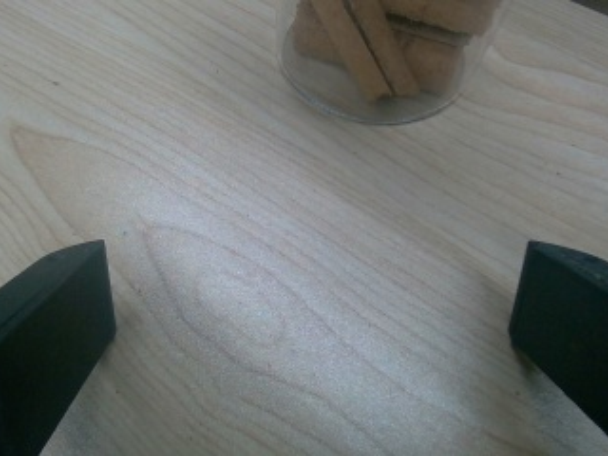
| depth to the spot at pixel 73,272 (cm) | 6.9 |
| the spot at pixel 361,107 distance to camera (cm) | 12.9 |
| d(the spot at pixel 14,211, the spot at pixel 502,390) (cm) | 13.9 |
